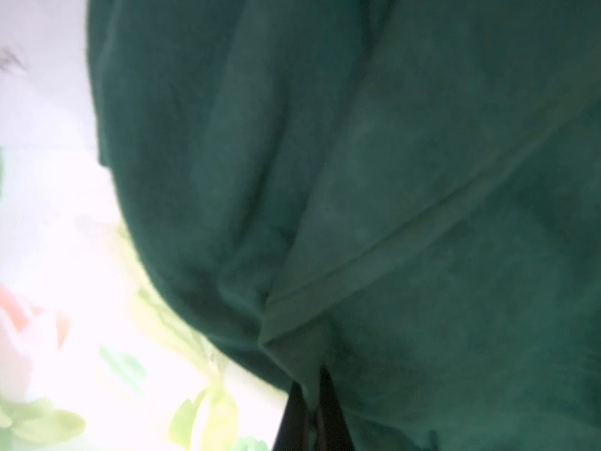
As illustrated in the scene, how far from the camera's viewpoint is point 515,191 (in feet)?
0.230

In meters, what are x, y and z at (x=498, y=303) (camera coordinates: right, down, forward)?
(0.062, 0.023, 0.075)

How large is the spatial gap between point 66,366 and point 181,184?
82mm

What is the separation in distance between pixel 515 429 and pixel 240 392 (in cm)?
10.3

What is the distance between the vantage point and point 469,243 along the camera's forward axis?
7.3 cm

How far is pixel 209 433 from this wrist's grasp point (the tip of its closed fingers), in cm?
5.2

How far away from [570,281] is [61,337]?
169 millimetres

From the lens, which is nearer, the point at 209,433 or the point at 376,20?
the point at 376,20

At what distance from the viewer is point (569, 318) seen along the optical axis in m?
0.074

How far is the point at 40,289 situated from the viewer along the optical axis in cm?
8.7

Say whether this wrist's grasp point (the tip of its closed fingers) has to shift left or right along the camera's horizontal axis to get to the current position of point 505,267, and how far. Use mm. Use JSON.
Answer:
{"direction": "right", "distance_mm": 57}

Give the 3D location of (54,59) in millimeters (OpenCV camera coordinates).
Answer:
(-63, -40, 69)

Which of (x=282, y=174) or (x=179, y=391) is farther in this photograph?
(x=179, y=391)

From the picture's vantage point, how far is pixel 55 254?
8.4cm

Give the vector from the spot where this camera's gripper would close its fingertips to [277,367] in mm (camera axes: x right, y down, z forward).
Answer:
(-13, -7, -5)

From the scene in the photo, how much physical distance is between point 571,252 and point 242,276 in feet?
0.326

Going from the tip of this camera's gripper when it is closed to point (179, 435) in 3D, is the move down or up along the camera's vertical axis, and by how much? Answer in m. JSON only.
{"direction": "down", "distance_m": 0.028}

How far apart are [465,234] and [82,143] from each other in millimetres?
113

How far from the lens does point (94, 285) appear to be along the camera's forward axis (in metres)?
0.086

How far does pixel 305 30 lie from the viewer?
0.209ft

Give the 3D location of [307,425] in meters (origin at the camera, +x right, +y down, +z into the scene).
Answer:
(0.002, 0.050, 0.066)

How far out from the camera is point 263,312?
8.2 centimetres

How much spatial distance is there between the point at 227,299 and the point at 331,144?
56 mm

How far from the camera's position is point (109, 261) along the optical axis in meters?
0.084

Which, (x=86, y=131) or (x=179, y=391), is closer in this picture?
(x=86, y=131)
